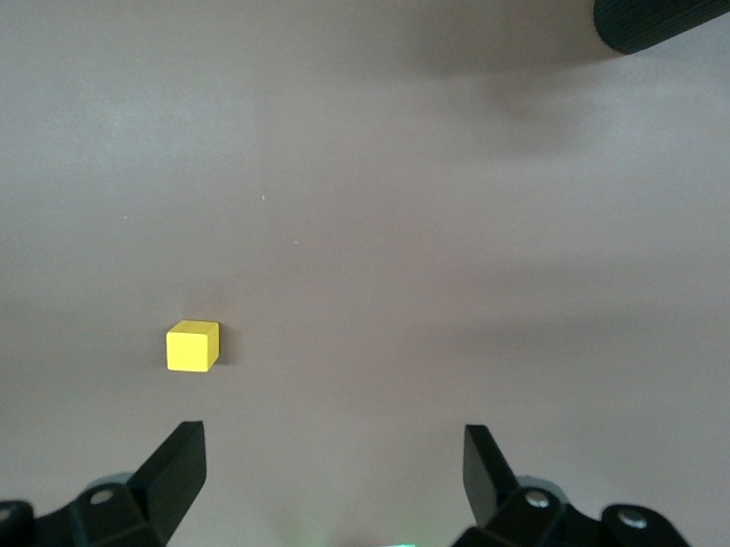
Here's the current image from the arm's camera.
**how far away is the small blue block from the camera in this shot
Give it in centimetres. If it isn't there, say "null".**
null

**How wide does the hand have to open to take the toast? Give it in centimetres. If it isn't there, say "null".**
null

